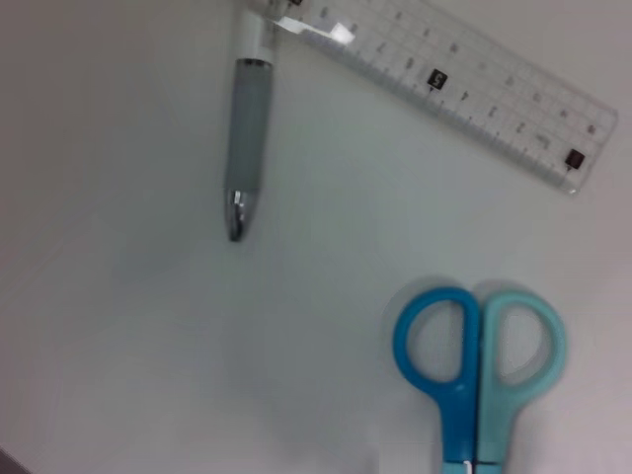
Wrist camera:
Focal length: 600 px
Query: Give an estimate of the distance between the point at (264, 321) and the point at (129, 430).
Options: 0.034 m | 0.056 m
Result: 0.056 m
Query: Guess how far the point at (184, 240) is from the lens.
Options: 0.404 m | 0.192 m | 0.278 m
Result: 0.192 m
Query: If you measured straight from the point at (330, 105) to the point at (113, 270) with a ruler, what would you get?
Options: 0.058 m | 0.039 m | 0.026 m | 0.087 m
Result: 0.087 m
Query: If I'm looking through this camera, how far away is the point at (113, 270)?
Options: 0.341 m | 0.193 m
Result: 0.193 m
